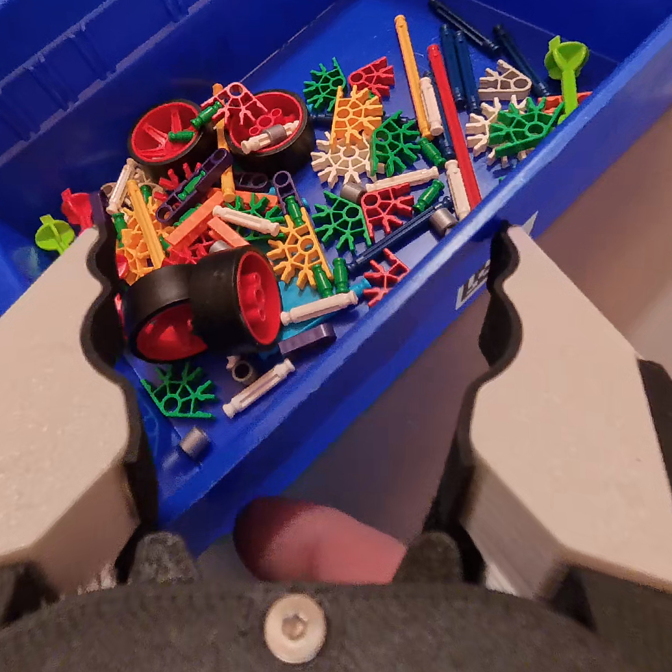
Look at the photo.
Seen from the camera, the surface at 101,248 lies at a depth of 0.111 meters.
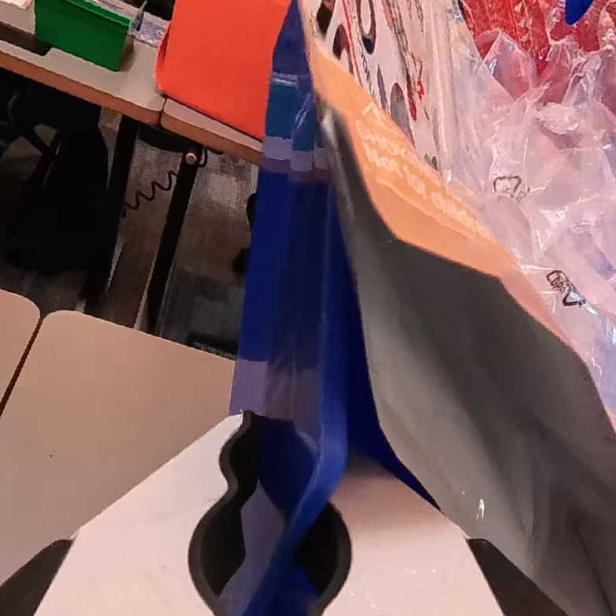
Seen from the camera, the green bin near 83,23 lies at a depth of 1.608 meters.
